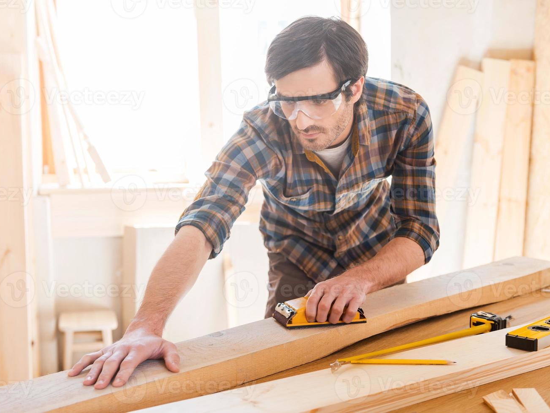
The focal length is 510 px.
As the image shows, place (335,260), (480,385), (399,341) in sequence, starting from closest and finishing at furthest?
(480,385)
(399,341)
(335,260)

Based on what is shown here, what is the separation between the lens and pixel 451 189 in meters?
3.30

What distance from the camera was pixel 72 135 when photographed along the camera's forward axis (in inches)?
121

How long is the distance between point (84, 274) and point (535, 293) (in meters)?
2.60

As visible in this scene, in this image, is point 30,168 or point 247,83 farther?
point 247,83

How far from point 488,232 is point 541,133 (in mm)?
698

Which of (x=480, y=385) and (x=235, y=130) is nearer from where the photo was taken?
(x=480, y=385)

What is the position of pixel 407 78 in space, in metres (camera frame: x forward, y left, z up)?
(3.21, -0.83, 0.80)

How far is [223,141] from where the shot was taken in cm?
342

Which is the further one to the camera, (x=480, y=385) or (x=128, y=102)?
(x=128, y=102)

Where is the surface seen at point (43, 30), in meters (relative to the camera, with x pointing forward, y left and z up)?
(3.01, 1.37, 1.04)

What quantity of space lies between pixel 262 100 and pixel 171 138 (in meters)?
0.70

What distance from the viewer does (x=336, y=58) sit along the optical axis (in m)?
1.61

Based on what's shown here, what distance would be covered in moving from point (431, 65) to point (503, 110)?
1.81 feet

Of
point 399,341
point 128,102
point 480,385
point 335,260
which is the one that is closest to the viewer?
point 480,385

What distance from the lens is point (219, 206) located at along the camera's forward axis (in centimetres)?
158

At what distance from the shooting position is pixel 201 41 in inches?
128

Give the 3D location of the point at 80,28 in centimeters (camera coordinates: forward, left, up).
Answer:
(330, 126, 115)

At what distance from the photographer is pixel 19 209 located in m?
2.74

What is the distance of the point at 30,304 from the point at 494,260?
2852 mm

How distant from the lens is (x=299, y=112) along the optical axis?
63.2 inches

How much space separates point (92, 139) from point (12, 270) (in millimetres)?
1007

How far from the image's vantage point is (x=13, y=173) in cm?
273
